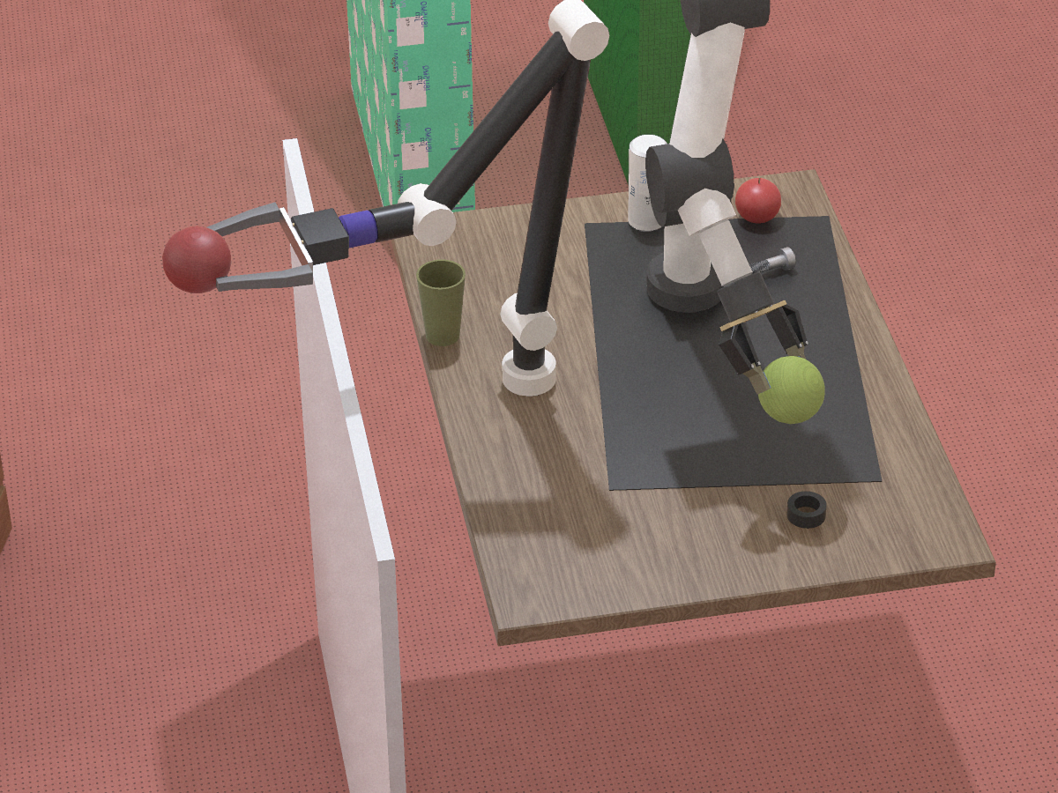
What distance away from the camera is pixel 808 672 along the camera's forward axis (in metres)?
4.633

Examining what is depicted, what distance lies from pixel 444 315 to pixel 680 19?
1542mm

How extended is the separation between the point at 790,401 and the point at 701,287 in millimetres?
410

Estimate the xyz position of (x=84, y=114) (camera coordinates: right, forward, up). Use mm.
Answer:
(-869, 5828, 552)

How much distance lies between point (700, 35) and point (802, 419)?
48.8 centimetres

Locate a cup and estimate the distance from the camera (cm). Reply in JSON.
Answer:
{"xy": [441, 300], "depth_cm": 392.6}

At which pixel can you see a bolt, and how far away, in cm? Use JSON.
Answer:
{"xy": [776, 262], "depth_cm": 408.8}

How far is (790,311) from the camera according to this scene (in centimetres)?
374.1

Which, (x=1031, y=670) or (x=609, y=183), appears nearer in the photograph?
(x=1031, y=670)

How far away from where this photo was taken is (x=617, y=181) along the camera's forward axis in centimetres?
564.1

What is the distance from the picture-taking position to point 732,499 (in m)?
3.746

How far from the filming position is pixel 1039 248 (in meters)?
5.472

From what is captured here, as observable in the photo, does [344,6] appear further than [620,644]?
Yes

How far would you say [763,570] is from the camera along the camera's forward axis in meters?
3.645

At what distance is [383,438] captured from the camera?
16.638ft

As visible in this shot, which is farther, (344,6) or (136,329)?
(344,6)

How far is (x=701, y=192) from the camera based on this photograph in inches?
144.48

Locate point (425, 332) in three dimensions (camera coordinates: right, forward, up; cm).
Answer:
(-13.9, 399.3, 8.6)

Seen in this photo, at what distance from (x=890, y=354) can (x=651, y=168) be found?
1.570 feet
